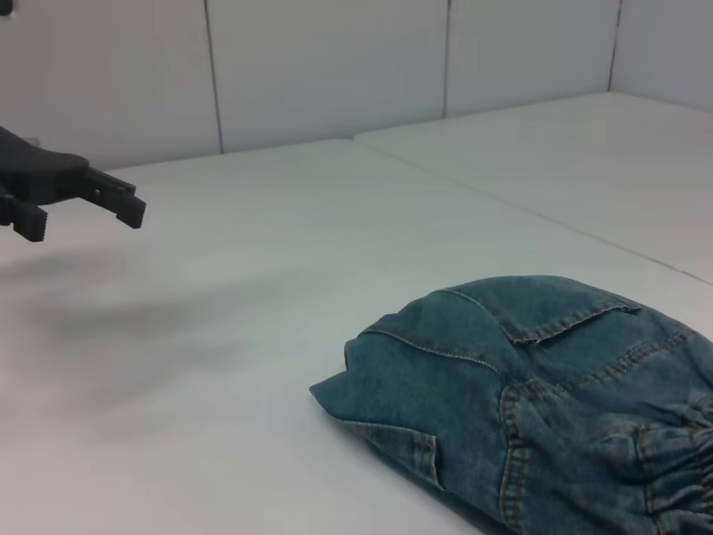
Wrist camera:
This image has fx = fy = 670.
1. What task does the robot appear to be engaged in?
Handling a garment
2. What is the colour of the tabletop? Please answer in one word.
White
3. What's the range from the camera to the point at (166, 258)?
63.7 cm
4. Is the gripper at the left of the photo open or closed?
It appears open
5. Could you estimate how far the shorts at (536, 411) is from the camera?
34.2 cm
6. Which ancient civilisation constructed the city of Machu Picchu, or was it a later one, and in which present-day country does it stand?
Machu Picchu was built by the Inca civilisation in the fifteenth century, in what is now Peru.
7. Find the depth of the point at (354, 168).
89.7 cm
